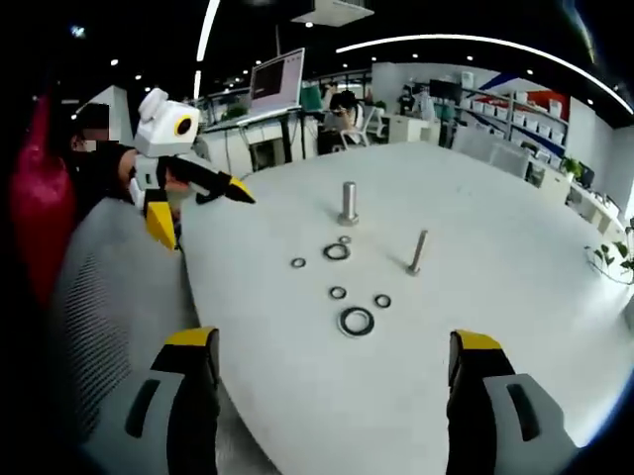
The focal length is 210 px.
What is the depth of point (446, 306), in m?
0.19
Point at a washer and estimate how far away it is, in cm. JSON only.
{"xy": [351, 311], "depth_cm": 20.0}
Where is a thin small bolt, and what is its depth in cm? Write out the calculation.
Pixel: (349, 218)
Endpoints: (348, 182), (348, 226)
Size in the image = 226 - 182 = 44 px
True size: about 6.6 cm
Depth = focal length * true size / size in the image = 210 * 6.6 / 44 = 31.5 cm
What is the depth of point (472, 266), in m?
0.24
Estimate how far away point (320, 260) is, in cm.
26.2
